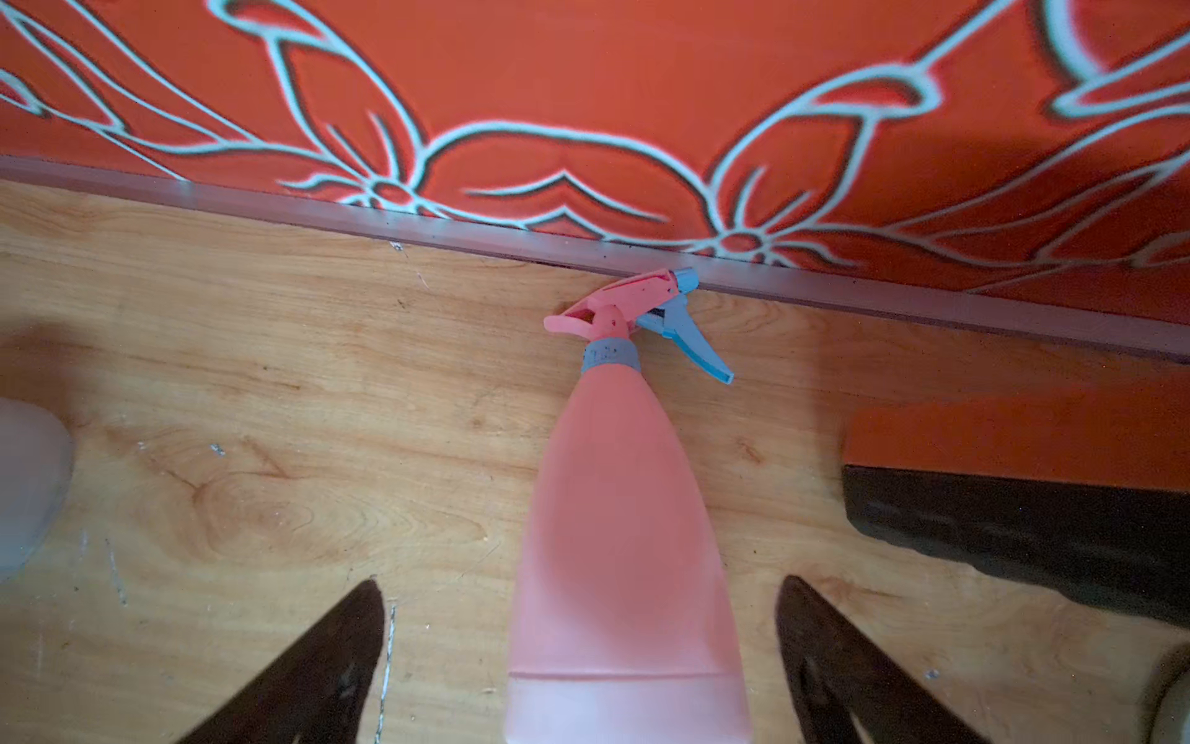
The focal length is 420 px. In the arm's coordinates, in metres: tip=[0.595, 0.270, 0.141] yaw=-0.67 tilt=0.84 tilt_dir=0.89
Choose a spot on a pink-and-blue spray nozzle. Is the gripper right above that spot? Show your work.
Pink-and-blue spray nozzle: pixel (644, 310)
Where the gripper would land: (583, 583)
Offset right in the image: about 0.034 m
Offset up in the image: about 0.124 m
Image right, in the arm's axes = (cos(yaw), sin(yaw)) = (cos(-0.67), sin(-0.67)) = (0.784, -0.621)
Image up, in the arm's axes = (-sin(yaw), cos(yaw)) = (0.621, 0.784)
Move = offset right * image right + offset up * image up = 0.034 * (0.784, -0.621) + 0.124 * (0.621, 0.784) = (0.104, 0.076) m
New position = tip + move = (0.595, 0.270) + (0.104, 0.076) = (0.699, 0.346) m
Distance to move = sqrt(0.104^2 + 0.076^2) = 0.129 m
Lined up (within 0.02 m)? 0.129 >= 0.02, so no
